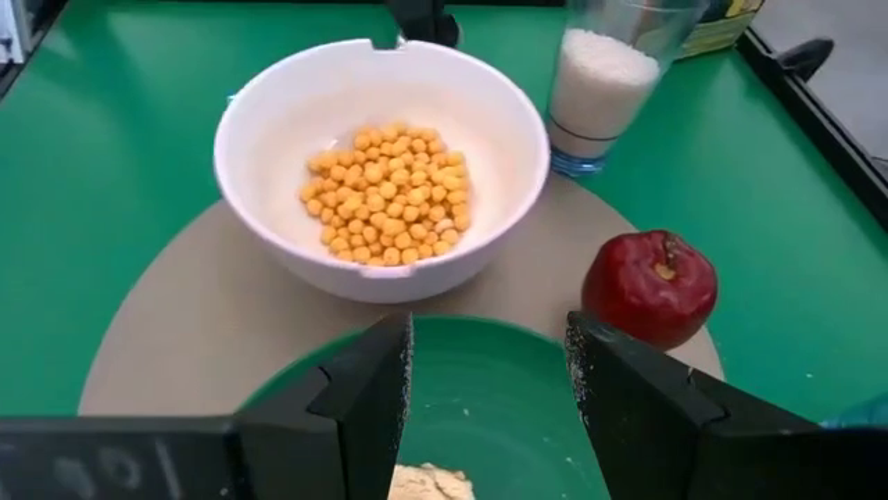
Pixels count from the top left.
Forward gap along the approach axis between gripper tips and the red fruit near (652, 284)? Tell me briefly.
Estimated 112 mm.
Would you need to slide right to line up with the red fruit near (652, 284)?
yes
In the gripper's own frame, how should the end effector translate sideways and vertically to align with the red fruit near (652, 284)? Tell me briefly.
Move the gripper 93 mm right and 39 mm down.
